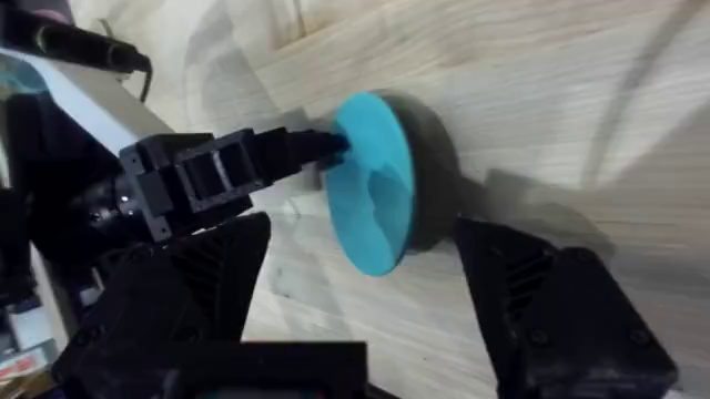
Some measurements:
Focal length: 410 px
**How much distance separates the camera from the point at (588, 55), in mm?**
~169 millimetres

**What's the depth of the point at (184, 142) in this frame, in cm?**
~25.1 centimetres

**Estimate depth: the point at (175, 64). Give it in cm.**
~46.2 centimetres

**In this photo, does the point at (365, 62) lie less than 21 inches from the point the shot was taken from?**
Yes

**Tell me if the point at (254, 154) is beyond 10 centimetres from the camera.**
Yes

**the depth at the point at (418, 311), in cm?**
~28.5 centimetres

